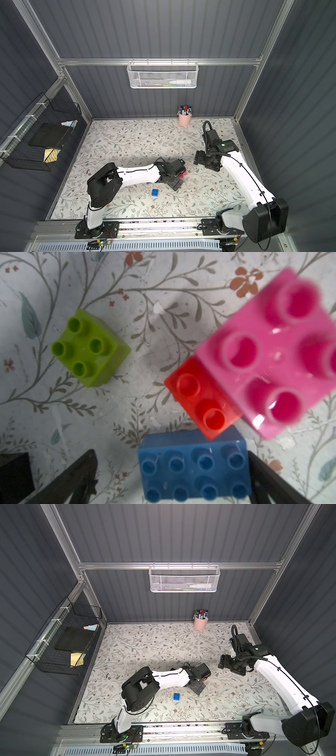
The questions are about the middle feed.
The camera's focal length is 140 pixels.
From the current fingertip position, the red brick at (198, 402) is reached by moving 1.1 cm right, 5.3 cm up and 1.3 cm back.
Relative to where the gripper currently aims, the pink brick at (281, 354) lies 2.8 cm right and 7.7 cm up.
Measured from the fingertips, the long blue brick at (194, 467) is 1.9 cm away.
